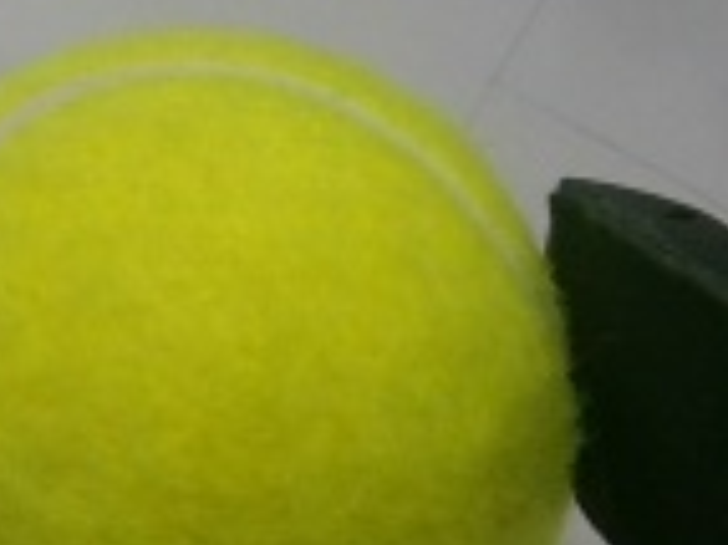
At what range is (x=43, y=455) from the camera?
82 millimetres

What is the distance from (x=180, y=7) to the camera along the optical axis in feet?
0.71

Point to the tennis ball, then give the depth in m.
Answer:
(185, 415), 0.083 m

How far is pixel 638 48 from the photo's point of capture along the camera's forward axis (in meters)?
0.24

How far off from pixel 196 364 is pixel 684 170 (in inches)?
6.48

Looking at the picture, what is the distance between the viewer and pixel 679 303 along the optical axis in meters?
0.10

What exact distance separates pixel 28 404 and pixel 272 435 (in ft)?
0.06

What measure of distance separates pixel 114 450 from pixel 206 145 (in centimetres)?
2.7

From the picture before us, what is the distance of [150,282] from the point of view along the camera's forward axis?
0.09 m

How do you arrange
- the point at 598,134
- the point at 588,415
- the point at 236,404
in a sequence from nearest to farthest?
the point at 236,404, the point at 588,415, the point at 598,134

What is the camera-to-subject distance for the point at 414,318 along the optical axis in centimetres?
9.2

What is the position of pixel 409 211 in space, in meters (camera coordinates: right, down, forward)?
(0.003, -0.005, 0.096)

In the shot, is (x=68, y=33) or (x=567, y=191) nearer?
(x=567, y=191)

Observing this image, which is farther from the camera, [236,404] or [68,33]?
[68,33]

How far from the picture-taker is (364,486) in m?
0.09

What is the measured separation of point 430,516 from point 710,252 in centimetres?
3.2

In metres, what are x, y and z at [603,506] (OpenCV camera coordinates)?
(0.021, 0.021, 0.106)

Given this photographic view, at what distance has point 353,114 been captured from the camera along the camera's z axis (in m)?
0.10
